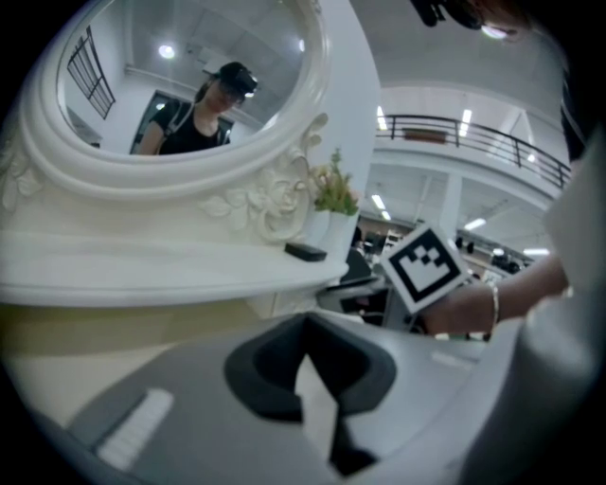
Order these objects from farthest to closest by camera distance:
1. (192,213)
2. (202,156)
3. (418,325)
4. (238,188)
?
(238,188) > (192,213) > (202,156) > (418,325)

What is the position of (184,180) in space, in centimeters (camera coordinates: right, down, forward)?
(-14.3, -7.4, 13.2)

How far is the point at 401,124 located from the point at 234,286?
381.3 cm

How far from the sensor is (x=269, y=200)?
239 mm

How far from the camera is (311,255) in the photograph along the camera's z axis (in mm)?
244

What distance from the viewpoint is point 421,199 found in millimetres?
2945

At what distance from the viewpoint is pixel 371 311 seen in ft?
0.517

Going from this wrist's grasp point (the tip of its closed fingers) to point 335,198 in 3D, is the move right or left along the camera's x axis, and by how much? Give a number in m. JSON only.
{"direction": "right", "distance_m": 0.069}

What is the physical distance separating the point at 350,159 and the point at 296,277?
1.805 feet

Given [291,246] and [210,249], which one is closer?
[210,249]

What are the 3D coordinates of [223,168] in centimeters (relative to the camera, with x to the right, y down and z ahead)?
(-10.7, -9.9, 16.2)

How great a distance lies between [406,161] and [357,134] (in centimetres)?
233.3

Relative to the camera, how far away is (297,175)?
27.7cm

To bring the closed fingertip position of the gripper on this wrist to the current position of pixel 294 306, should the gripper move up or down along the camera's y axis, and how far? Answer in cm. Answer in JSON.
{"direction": "down", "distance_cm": 3.7}

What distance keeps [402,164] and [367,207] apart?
2070 mm

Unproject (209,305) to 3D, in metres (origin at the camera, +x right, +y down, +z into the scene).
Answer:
(-0.143, 0.095, 0.183)

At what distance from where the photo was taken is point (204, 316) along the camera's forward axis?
16.0 centimetres

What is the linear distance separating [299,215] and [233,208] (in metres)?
0.146

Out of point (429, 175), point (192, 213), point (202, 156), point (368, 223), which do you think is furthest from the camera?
point (368, 223)

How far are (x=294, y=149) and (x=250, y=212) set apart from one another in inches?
5.67

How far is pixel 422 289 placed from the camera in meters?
0.104

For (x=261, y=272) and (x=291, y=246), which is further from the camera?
(x=291, y=246)

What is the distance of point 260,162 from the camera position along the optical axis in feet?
0.656

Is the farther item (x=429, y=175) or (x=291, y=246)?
(x=429, y=175)

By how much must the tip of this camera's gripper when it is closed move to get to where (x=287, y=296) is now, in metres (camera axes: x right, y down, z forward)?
(-0.031, 0.020, 0.074)

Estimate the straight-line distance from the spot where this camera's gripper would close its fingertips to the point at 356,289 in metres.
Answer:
0.088

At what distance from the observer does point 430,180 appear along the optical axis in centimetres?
214.1
